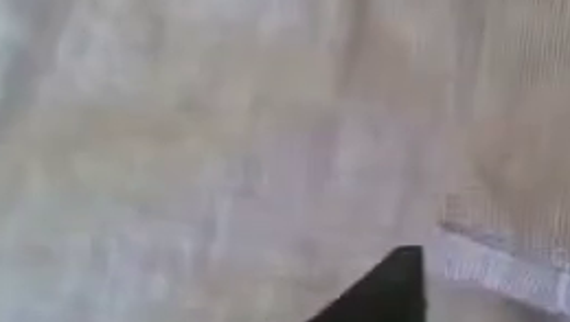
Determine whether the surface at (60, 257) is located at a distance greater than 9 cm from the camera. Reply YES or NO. YES
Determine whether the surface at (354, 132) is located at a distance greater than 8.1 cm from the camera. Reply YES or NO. YES
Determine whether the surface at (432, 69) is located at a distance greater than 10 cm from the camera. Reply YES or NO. YES
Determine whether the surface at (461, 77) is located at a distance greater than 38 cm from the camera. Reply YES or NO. NO
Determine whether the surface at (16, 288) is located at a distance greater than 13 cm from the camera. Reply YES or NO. YES
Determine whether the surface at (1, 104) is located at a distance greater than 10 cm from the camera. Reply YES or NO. YES
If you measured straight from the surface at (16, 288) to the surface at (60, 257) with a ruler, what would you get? I'd say 1.3 cm.
